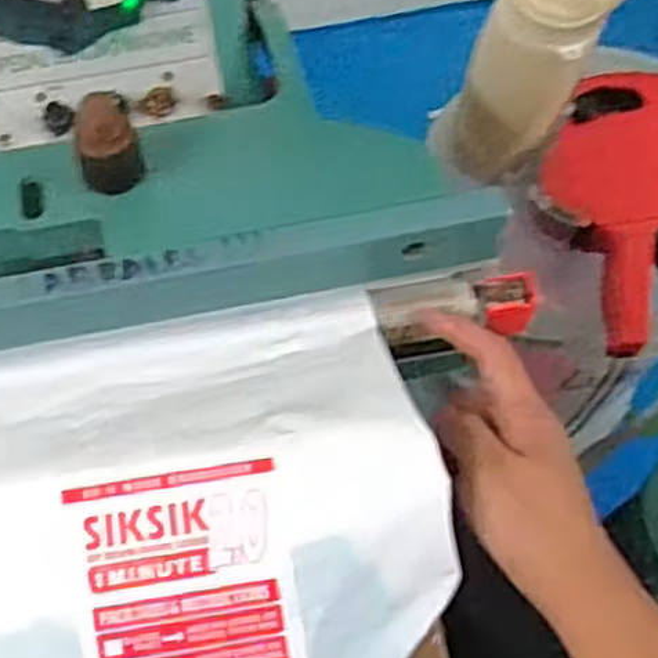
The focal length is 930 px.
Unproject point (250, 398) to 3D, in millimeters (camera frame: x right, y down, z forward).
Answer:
(-38, 33, 442)

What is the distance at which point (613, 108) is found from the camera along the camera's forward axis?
72.5cm

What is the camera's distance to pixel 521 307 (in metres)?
0.52

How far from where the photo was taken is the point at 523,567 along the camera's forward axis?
0.43 metres

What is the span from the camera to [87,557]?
39.6 centimetres

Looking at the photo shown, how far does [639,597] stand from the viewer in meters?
0.42

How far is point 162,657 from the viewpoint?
0.40 m

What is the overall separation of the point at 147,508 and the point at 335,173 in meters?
0.18

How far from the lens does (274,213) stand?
0.43m

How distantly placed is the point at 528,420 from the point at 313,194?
0.479 feet

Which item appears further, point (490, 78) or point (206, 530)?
point (490, 78)

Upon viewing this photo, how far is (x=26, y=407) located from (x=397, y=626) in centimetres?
20.5

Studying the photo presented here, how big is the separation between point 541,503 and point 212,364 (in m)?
0.17

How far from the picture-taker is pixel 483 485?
1.437ft

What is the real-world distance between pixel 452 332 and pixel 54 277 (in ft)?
0.67

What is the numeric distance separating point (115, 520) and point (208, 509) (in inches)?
1.61

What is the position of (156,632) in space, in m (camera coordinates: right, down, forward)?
(-0.075, 0.131, 0.401)

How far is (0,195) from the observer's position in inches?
17.25

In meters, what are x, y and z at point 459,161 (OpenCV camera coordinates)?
(0.096, -0.127, 0.716)

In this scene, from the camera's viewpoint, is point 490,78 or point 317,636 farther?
point 490,78
